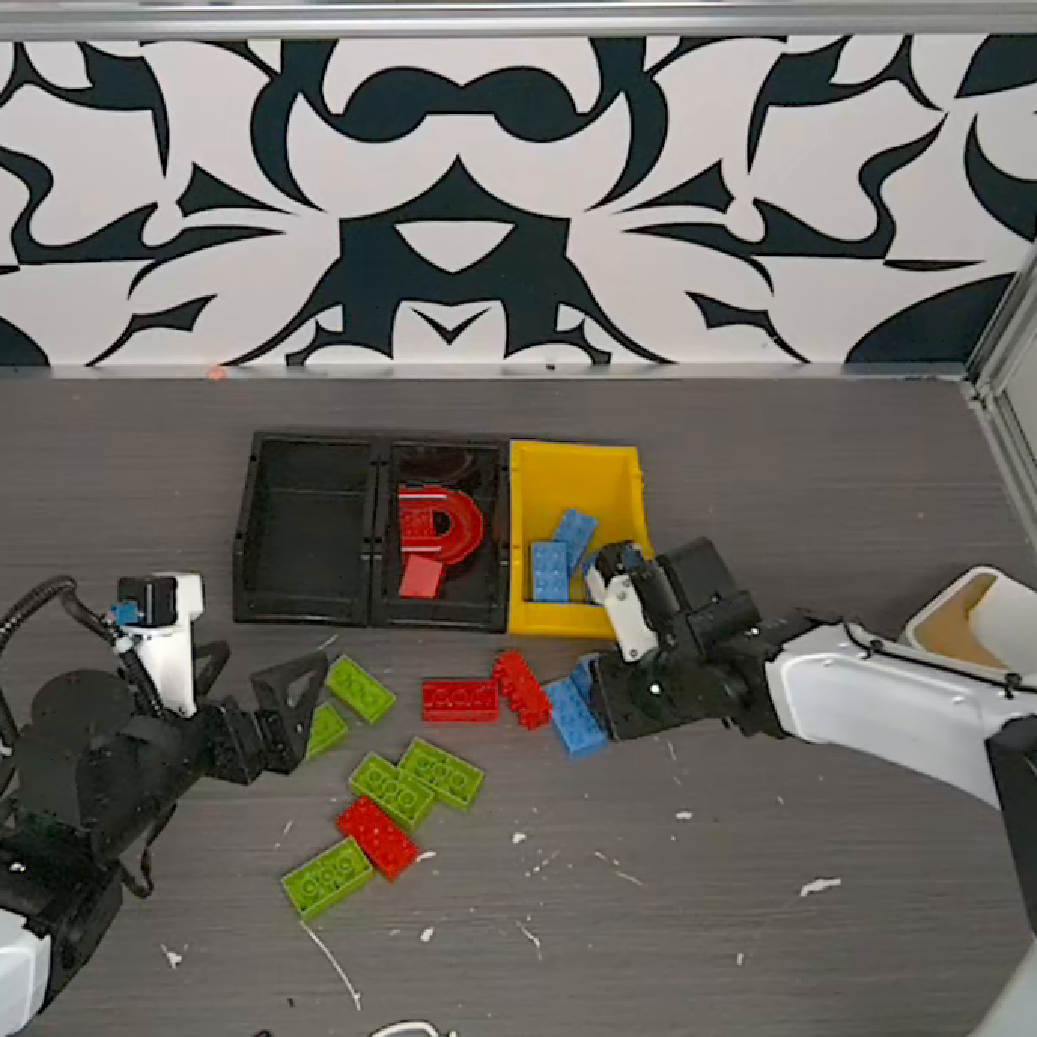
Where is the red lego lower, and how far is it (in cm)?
(392, 851), 88.8 cm
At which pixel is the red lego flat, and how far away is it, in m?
(446, 700), 0.979 m
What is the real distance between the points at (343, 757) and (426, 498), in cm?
28.6
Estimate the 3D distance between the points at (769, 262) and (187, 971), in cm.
88.1
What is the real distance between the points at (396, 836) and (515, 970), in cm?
13.1
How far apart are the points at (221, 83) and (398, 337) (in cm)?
34.4
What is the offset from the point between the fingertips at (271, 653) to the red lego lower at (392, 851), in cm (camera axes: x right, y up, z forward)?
8.7, -16.2, 5.8
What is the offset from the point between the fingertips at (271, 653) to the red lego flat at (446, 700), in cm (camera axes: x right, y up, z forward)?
13.3, -6.1, 15.0
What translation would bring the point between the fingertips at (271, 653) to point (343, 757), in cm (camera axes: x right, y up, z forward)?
4.7, -10.2, 11.5
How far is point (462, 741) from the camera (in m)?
0.968
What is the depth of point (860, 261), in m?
1.191
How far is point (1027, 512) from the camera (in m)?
1.185
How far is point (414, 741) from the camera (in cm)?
94.6
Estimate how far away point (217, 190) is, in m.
1.117
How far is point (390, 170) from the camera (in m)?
1.100
